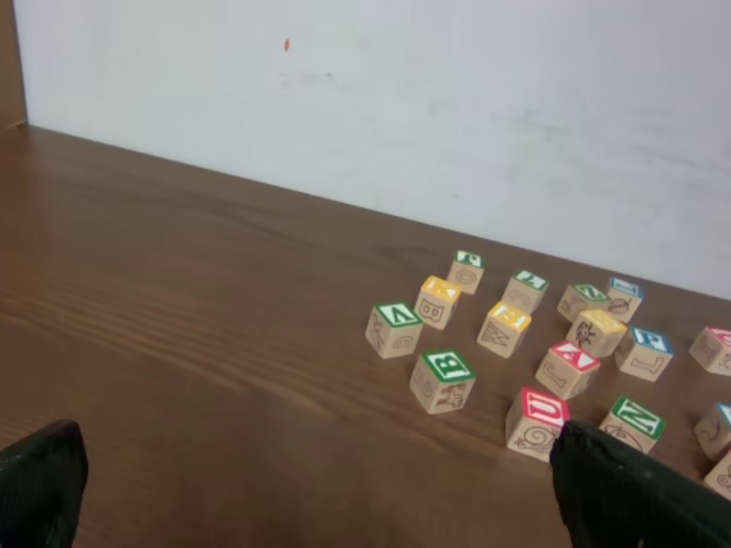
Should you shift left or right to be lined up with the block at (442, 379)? right
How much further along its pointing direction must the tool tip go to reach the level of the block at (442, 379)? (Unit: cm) 19.1
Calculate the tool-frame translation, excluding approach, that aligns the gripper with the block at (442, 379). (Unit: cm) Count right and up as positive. (8.4, -13.3)
